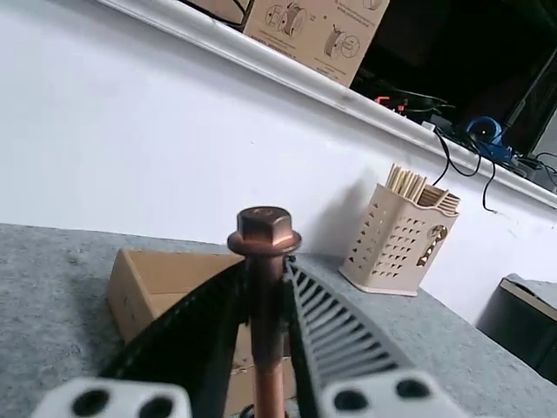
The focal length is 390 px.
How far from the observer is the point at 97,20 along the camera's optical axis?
1.248ft

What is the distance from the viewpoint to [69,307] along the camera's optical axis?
0.335 m

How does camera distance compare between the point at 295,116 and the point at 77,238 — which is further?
the point at 295,116

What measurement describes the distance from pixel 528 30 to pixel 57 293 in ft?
4.097

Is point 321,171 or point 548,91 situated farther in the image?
point 548,91

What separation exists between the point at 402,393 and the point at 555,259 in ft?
4.719

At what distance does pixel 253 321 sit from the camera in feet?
0.406

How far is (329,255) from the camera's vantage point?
714mm

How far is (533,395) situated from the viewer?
1.617 ft

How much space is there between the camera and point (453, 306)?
100.4 cm

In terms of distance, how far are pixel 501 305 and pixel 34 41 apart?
127.7 centimetres

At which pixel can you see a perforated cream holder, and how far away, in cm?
(400,236), 59.8 cm

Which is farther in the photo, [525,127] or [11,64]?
[525,127]

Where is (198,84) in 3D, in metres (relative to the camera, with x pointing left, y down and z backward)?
(0.093, -0.145, -0.460)

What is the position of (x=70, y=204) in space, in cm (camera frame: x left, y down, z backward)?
(23.5, -0.6, -44.5)

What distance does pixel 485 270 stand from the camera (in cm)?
100.9

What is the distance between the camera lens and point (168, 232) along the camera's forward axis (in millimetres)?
525

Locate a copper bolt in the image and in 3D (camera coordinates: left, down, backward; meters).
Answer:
(264, 260), at (0.004, 0.015, -0.117)

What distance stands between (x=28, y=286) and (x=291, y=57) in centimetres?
39.5
